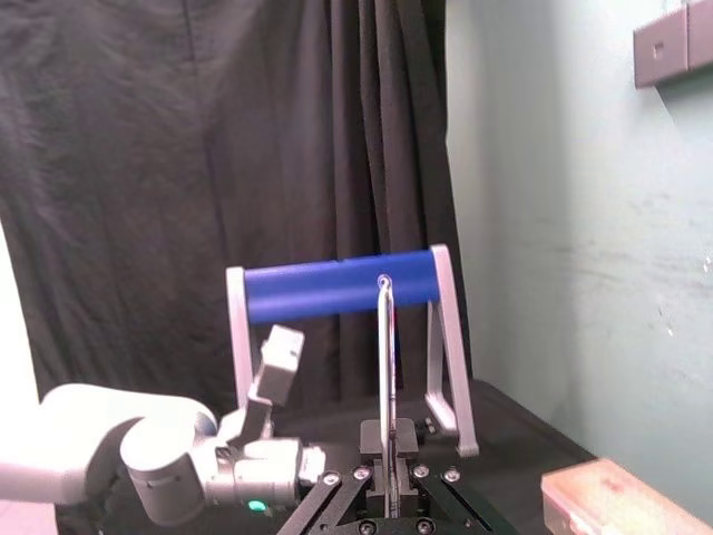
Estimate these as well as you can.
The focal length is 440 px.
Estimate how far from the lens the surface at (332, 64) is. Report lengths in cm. 107.8 cm
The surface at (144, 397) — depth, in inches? 17.0 in
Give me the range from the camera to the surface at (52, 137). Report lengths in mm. 1251 mm
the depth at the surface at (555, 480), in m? 0.440 m
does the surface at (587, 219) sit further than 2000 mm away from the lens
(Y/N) N
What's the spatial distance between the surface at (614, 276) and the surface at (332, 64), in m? 0.801 m
